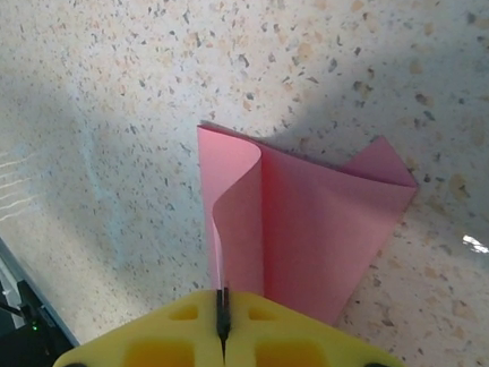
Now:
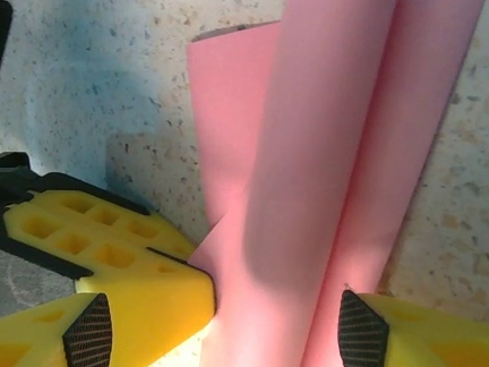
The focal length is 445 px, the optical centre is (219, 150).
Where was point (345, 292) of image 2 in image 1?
on the gripper
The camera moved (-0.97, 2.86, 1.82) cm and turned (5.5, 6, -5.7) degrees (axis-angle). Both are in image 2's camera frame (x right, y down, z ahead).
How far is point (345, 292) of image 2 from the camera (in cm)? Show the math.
Match in image 1: it moves with the camera, so can't triangulate
Estimated depth ≈ 9.1 cm
